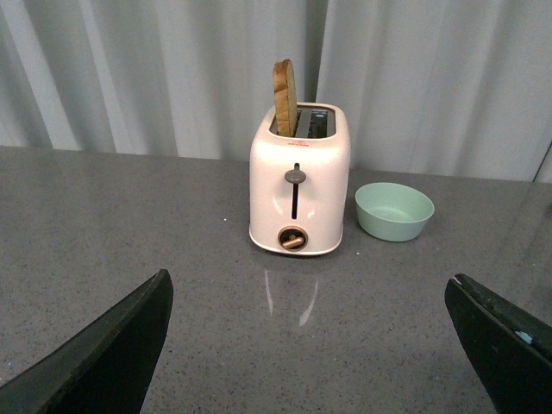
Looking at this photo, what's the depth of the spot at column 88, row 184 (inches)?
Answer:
26.3 inches
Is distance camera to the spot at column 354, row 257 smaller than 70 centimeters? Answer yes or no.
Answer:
Yes
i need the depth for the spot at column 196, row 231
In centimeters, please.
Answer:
53.2 centimeters
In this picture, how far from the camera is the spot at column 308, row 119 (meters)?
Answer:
0.508 meters
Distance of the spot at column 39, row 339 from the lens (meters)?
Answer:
0.359 meters
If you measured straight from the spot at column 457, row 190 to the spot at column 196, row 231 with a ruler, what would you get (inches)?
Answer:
20.0 inches
